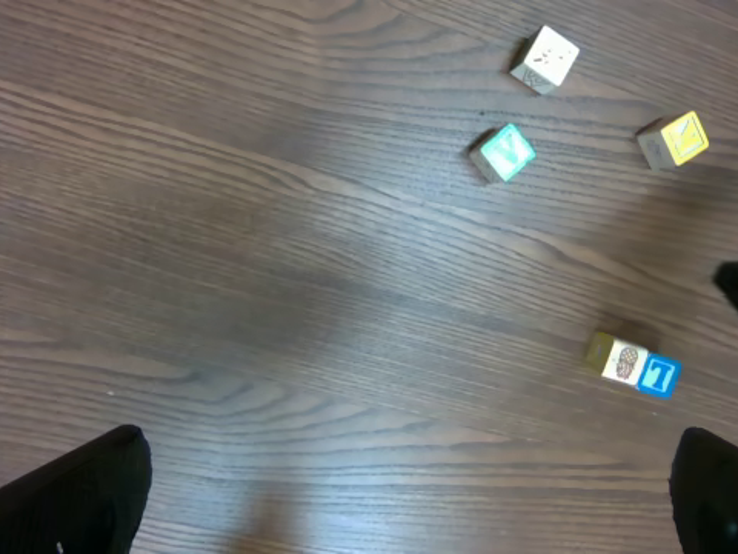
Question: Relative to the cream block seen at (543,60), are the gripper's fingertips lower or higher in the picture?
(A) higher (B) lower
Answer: B

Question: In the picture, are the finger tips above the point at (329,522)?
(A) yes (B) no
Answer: A

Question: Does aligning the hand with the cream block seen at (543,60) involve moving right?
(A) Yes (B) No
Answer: A

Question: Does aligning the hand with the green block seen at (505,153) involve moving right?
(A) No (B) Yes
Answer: B

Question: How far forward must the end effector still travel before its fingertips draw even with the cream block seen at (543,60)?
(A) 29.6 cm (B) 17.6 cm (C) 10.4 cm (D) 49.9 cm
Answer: A

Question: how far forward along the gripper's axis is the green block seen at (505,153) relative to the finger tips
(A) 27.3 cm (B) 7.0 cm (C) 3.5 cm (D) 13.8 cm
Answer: A

